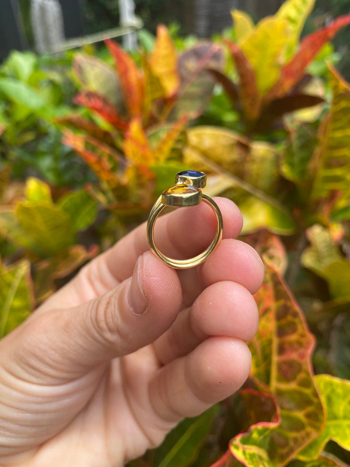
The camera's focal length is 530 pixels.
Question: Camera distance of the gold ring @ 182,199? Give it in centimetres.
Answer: It's about 13.6 cm away.

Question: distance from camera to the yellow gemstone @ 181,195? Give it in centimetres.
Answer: Roughly 13.6 cm.

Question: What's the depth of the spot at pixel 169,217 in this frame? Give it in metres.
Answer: Depth: 0.172 m.

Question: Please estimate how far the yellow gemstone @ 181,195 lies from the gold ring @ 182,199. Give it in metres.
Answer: roughly 0.001 m

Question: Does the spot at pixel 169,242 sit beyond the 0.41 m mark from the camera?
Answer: nope

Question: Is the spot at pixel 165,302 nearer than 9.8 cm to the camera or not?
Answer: nope

